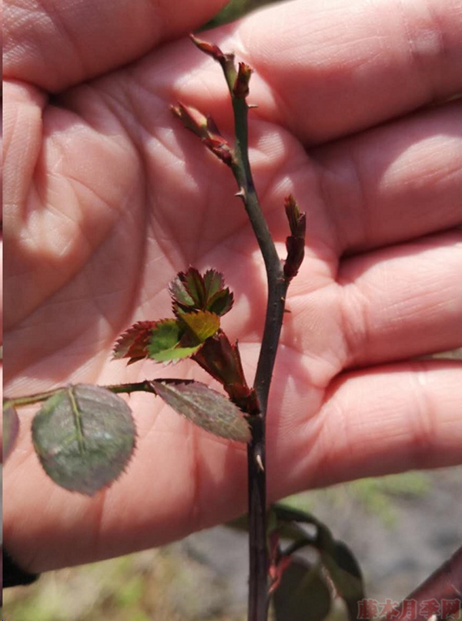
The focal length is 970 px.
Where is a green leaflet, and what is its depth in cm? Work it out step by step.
Location: (84, 437)
Edges: (84, 385), (84, 493)
Size in pixels = 493 − 385 = 108 px
Physical size ≈ 1.8 cm
Depth = focal length × physical size / size in pixels = 970 × 1.8 / 108 = 16.2 cm
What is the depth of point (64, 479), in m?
0.156
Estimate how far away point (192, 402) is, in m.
0.175
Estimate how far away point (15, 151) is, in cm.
21.0
